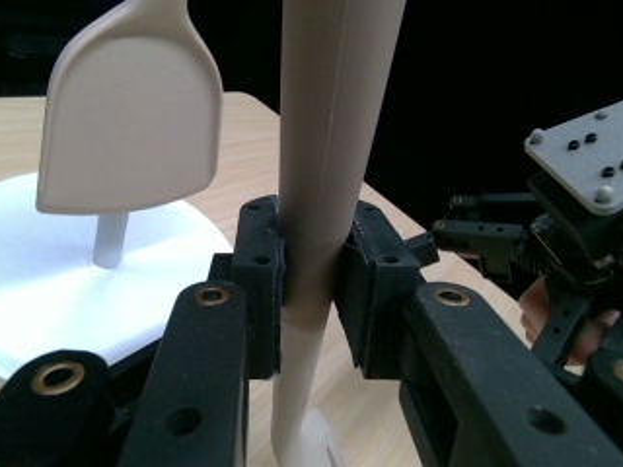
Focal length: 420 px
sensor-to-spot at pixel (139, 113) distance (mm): 196
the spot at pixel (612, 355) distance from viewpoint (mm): 66
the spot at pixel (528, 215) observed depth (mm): 255
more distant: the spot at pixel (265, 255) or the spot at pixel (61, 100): spot at pixel (61, 100)
